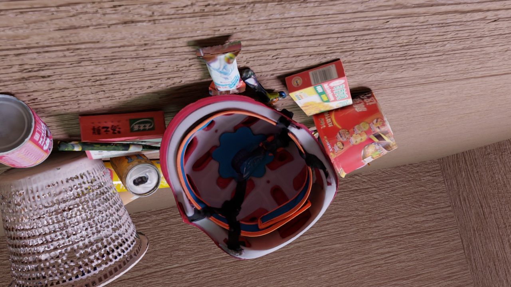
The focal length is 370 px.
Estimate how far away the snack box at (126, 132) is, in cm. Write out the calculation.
Opposite edges: (80, 136), (164, 131)
Actual span across the line of sight ≈ 12.3 cm
Apparent span = √((164 - 80)² + (136 - 131)²) = 84 px
Distance from the camera = focal length × actual span / apparent span = 370 × 12.3 / 84 = 54.2 cm
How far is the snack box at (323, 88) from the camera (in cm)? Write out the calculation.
Opposite edges: (290, 95), (346, 78)
Actual span across the line of sight ≈ 8.9 cm
Apparent span = √((346 - 290)² + (95 - 78)²) = 59 px
Distance from the camera = focal length × actual span / apparent span = 370 × 8.9 / 59 = 55.8 cm
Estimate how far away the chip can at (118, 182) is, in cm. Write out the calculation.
Opposite edges: (104, 162), (169, 186)
Actual span across the line of sight ≈ 15.5 cm
Apparent span = √((169 - 104)² + (186 - 162)²) = 69 px
Distance from the camera = focal length × actual span / apparent span = 370 × 15.5 / 69 = 83.1 cm
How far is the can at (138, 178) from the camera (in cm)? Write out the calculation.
Opposite edges: (115, 172), (160, 172)
Actual span across the line of sight ≈ 7.6 cm
Apparent span = 160 - 115 = 45 px
Distance from the camera = focal length × actual span / apparent span = 370 × 7.6 / 45 = 62.5 cm
